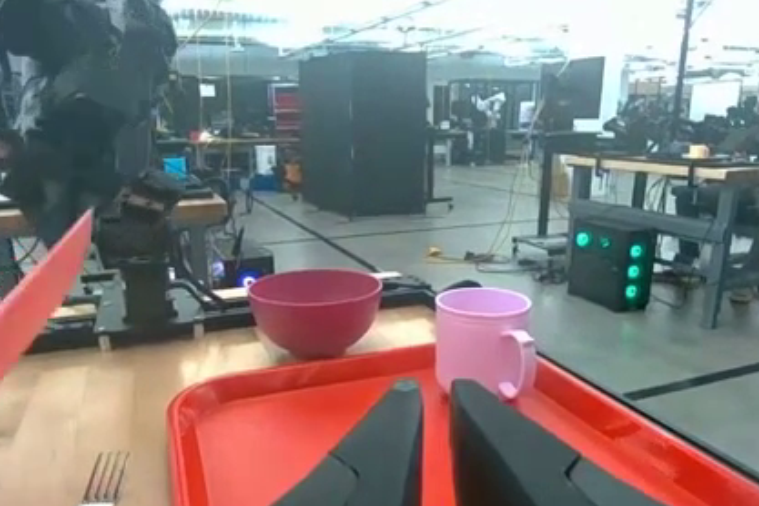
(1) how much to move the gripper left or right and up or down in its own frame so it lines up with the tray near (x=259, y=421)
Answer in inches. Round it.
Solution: 5 in to the left, then 9 in down
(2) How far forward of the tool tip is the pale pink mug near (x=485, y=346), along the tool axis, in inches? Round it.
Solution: 15 in
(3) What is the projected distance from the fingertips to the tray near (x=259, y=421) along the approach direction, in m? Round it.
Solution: 0.36 m
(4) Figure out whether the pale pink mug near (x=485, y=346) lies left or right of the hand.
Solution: Right
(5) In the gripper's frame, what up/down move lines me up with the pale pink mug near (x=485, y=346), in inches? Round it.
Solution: 6 in down
